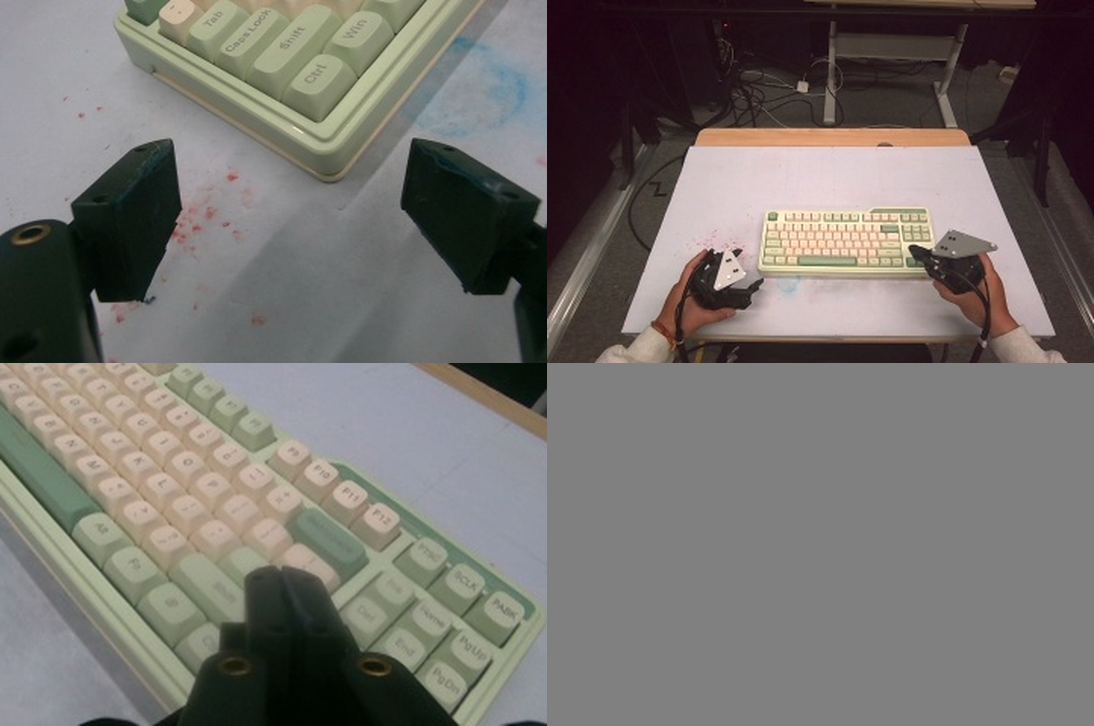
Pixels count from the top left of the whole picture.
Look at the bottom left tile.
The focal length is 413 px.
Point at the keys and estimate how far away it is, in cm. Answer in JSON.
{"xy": [224, 584], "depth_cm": 16.5}
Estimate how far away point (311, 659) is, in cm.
7.5
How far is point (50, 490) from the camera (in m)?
0.181
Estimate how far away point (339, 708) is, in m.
0.073
